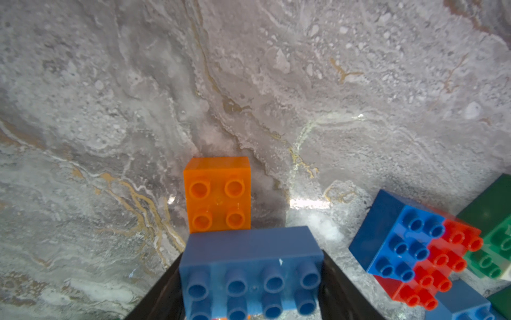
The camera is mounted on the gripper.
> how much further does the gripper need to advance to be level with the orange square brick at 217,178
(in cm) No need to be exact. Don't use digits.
One centimetre
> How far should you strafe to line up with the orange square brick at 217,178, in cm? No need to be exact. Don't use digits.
Left: two centimetres
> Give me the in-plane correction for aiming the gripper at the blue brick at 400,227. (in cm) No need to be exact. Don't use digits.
Right: nine centimetres; up: one centimetre
